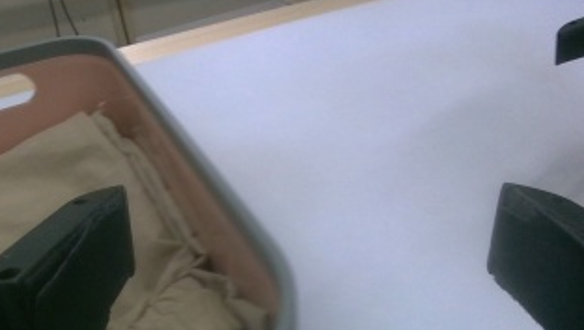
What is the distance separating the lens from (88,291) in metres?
0.072

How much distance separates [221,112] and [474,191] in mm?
216

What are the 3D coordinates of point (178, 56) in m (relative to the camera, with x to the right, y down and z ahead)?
(-0.127, -0.120, 0.447)

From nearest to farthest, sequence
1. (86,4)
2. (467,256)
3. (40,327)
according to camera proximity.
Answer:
(40,327) → (467,256) → (86,4)

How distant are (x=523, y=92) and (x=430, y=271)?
0.253 m

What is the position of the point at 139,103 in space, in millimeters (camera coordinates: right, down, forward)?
(-91, -36, 237)

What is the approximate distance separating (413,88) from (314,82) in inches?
3.79

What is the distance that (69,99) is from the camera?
28.3cm

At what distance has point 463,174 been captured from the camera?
309 mm

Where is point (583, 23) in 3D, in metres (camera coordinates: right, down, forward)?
(0.175, -0.085, 0.255)

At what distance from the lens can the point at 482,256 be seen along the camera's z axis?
0.251m

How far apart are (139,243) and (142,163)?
5.7 cm

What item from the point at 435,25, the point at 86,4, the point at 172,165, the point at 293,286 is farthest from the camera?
the point at 86,4

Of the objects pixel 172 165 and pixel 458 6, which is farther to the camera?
pixel 458 6

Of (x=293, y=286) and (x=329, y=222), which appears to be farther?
(x=329, y=222)

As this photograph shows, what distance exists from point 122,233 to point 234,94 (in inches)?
12.40

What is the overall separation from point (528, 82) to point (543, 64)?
52 millimetres

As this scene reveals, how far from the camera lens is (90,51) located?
0.268 metres

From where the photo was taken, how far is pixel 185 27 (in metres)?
1.628

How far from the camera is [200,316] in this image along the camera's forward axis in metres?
0.174

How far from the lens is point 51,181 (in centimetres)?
25.3

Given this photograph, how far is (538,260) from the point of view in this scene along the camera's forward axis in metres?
0.081

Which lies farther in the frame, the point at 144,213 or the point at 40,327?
the point at 144,213
